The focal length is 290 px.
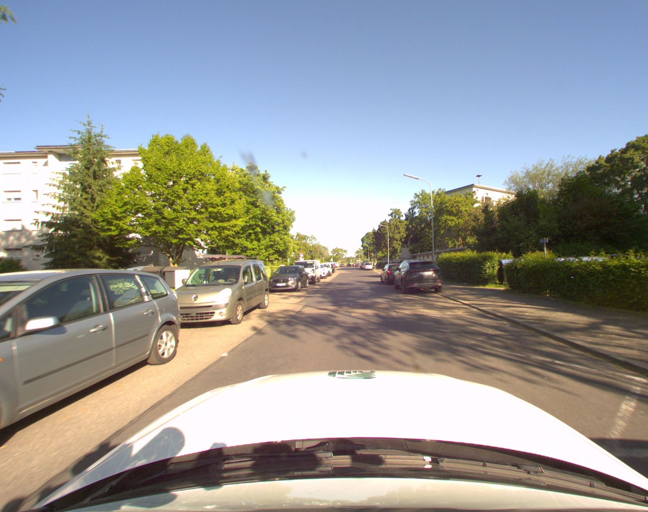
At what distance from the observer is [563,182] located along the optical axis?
62.8 ft

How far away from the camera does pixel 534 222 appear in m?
20.7

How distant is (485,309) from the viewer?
8714mm

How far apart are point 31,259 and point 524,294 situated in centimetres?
3951

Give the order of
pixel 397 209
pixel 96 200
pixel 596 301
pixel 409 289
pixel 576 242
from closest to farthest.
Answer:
pixel 596 301 < pixel 409 289 < pixel 576 242 < pixel 96 200 < pixel 397 209

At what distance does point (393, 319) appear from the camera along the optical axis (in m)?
7.96

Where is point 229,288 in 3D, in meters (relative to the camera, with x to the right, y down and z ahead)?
(-2.49, 0.87, 7.98)

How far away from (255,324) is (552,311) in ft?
27.0

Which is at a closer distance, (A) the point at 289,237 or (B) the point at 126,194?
(B) the point at 126,194

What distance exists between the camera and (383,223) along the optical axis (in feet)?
190

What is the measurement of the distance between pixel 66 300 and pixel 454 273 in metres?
18.6

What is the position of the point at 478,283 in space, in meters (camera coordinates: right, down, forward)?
(8.83, 1.54, 15.80)

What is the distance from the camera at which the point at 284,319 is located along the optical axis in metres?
8.47

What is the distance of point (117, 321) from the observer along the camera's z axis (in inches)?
161

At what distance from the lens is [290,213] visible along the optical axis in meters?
31.6

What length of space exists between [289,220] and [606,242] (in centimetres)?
2505

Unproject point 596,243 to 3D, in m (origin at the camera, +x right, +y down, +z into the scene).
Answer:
(17.07, -0.80, 16.78)

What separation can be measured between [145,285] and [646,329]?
959cm

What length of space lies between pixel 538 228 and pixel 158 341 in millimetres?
22401

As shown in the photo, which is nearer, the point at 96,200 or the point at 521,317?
the point at 521,317

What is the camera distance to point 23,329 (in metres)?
3.10

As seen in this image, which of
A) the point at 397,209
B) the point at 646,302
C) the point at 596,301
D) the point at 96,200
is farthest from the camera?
the point at 397,209

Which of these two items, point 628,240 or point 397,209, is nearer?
point 628,240
